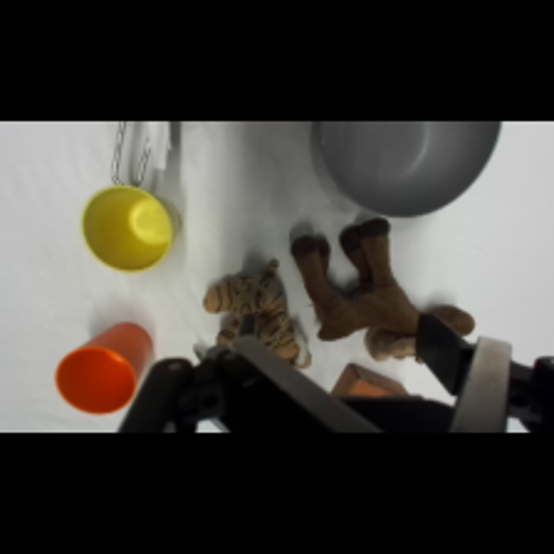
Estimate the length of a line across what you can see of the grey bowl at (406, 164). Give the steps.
Real size ≈ 15.3 cm
Edges: (327, 169), (483, 169)
Apparent size = 483 - 327 = 156 px
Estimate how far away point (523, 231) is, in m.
0.389
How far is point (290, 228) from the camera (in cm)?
36.4
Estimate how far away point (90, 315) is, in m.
0.377
